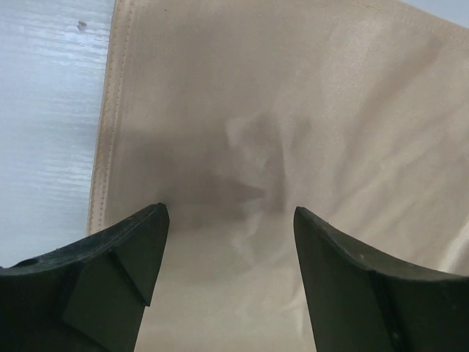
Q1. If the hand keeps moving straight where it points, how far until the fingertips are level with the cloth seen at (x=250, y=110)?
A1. About 3.4 centimetres

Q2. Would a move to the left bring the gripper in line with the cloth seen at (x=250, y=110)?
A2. No

